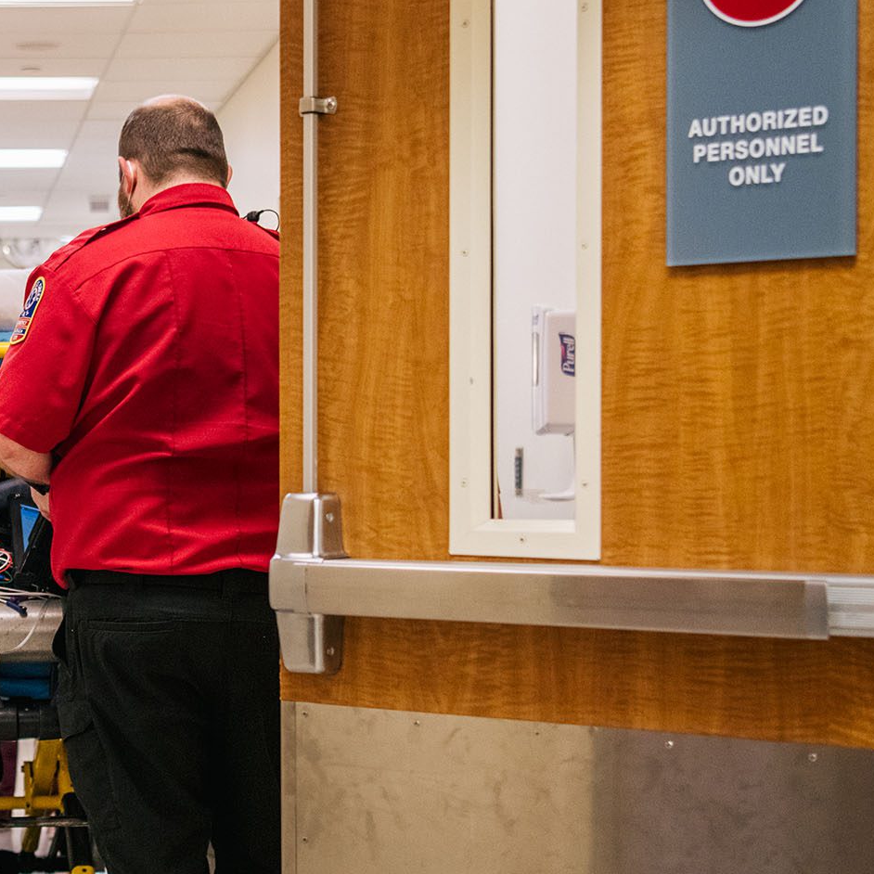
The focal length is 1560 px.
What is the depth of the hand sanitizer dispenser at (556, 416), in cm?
242.2
